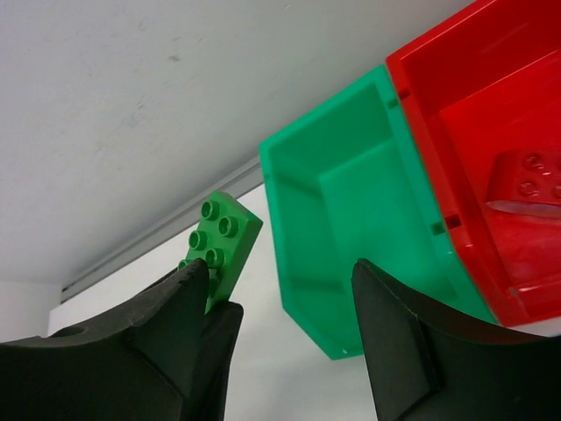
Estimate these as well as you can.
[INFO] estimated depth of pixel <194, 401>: 0.15 metres
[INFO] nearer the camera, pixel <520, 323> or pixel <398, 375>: pixel <398, 375>
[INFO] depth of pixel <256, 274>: 0.37 metres
